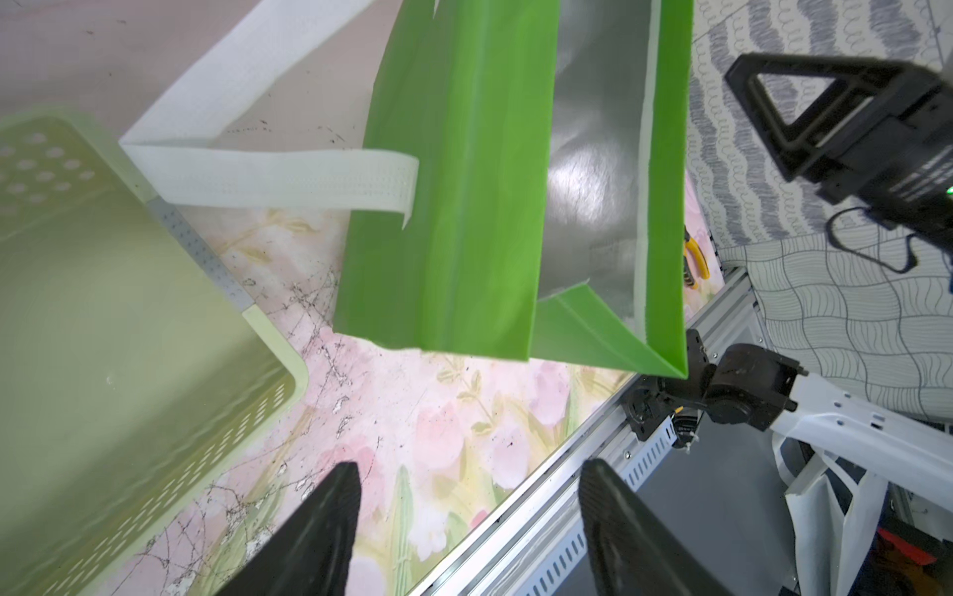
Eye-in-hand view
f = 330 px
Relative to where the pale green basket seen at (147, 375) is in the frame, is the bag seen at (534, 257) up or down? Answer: up
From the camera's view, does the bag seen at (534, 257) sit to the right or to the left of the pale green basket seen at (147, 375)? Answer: right
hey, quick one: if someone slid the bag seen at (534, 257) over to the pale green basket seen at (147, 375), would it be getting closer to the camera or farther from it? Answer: farther
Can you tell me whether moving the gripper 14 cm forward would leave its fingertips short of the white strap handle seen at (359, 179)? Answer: No.
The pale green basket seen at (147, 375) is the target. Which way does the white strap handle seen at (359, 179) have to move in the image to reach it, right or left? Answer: left
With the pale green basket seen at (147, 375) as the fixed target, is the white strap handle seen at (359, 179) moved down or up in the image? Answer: down
